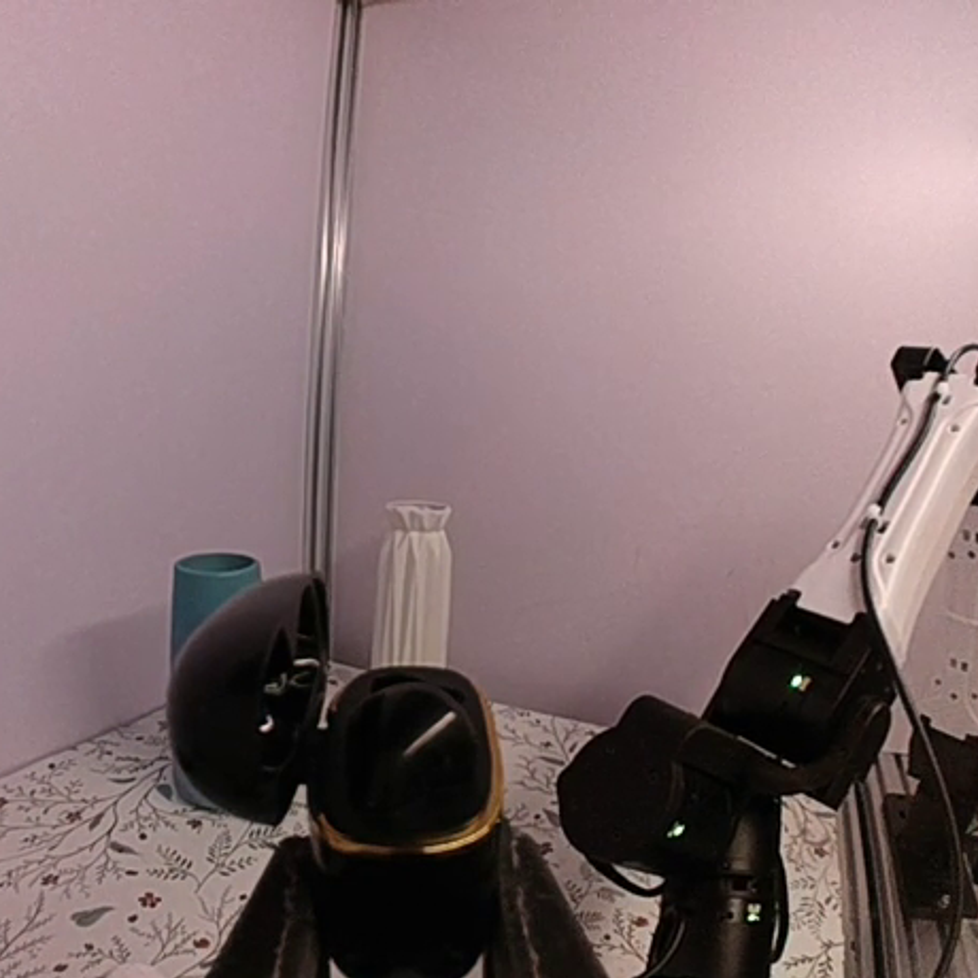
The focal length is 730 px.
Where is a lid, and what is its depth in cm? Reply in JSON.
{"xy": [247, 685], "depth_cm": 7.8}
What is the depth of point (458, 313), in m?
0.872
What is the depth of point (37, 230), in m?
0.557
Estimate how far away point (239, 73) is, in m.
0.737
